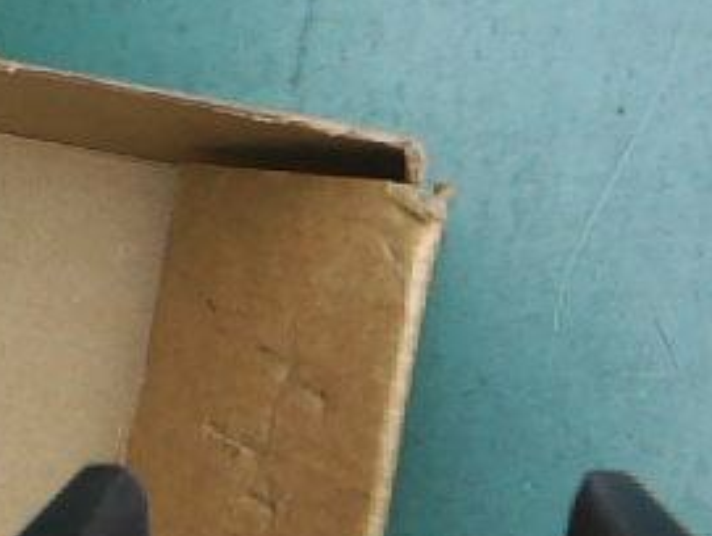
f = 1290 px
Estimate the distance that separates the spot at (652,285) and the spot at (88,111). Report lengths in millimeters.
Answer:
139
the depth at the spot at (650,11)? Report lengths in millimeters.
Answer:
312
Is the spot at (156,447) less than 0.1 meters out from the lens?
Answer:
no
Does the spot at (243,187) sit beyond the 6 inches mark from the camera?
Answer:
yes
